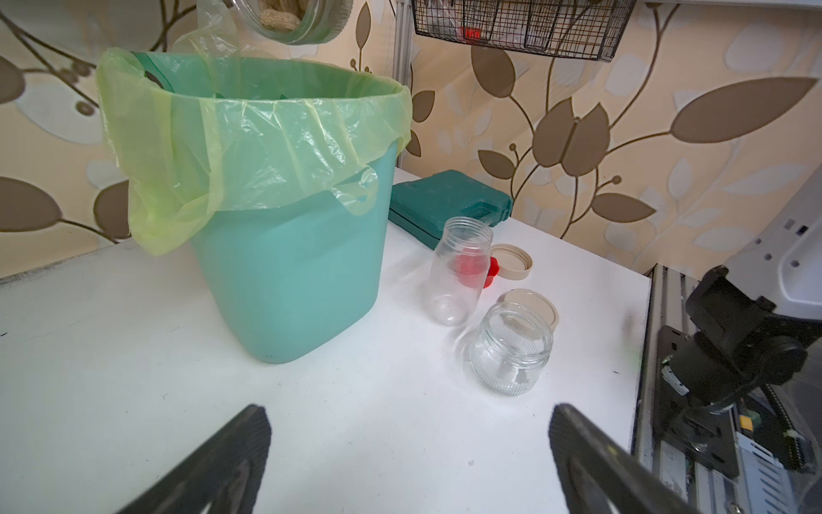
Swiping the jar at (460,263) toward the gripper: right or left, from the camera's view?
Left
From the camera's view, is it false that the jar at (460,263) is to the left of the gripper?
Yes
